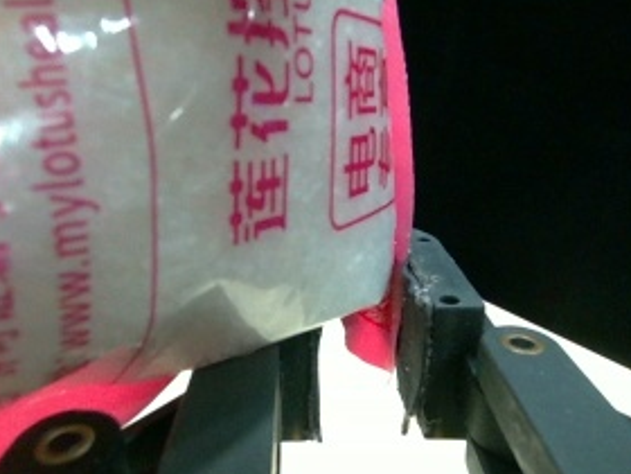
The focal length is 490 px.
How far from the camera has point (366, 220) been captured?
0.072m

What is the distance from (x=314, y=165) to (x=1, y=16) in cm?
3.6

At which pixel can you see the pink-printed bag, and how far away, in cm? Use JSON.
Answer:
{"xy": [113, 154], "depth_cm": 4.8}

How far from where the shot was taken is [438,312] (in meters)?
0.073

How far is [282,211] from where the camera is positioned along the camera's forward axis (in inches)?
2.45

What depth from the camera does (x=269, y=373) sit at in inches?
2.60

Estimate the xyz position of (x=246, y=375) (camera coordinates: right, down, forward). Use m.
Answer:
(-0.009, 0.019, 0.066)

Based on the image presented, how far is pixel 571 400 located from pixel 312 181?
0.042m

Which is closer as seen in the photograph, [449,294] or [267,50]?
[267,50]

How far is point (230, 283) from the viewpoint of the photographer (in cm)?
6.2

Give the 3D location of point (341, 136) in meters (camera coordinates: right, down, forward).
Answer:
(0.003, -0.013, 0.063)

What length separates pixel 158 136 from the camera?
0.050 metres

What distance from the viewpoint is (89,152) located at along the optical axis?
0.047 m

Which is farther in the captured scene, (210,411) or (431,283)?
(431,283)

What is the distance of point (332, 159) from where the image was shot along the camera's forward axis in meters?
0.064

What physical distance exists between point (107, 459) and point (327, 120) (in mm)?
47

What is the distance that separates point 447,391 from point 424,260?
23 mm
